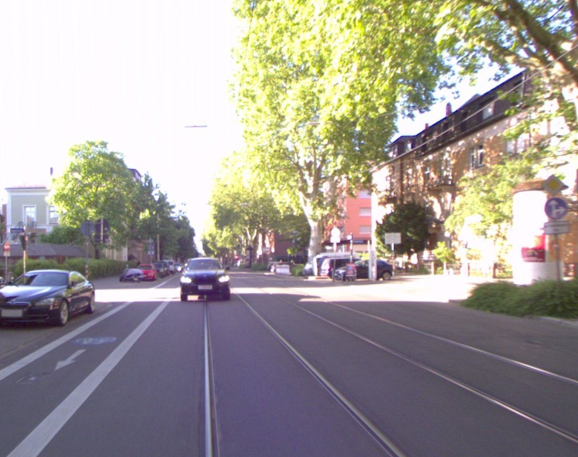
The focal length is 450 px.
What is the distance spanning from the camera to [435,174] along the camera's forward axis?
4796 cm

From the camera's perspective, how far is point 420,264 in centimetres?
4247

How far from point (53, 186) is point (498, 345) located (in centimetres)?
4424

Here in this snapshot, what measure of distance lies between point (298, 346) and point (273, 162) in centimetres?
3330

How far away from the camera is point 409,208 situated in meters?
47.9

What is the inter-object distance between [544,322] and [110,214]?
37977 mm

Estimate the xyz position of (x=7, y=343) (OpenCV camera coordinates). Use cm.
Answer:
(-592, 239, 833)

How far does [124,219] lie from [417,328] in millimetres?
36725

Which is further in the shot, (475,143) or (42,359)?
(475,143)

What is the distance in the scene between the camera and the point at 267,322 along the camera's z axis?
477 inches

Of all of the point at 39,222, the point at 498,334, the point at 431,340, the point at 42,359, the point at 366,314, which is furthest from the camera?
the point at 39,222

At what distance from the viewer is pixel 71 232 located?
40.4 meters

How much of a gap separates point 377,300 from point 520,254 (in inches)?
202

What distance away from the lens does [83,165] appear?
4069 cm

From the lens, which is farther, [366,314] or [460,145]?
[460,145]

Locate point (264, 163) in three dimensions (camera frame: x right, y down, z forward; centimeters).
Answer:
(-267, -569, 4089)

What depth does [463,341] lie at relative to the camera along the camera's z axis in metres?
9.75

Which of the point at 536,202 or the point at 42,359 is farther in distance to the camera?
the point at 536,202

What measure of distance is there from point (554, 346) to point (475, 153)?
34.8 m

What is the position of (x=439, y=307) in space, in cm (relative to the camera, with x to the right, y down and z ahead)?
(483, 274, 1643)

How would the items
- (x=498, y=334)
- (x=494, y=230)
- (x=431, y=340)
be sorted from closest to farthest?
(x=431, y=340), (x=498, y=334), (x=494, y=230)

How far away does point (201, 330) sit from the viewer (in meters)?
10.3

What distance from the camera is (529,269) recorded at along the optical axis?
1785 centimetres
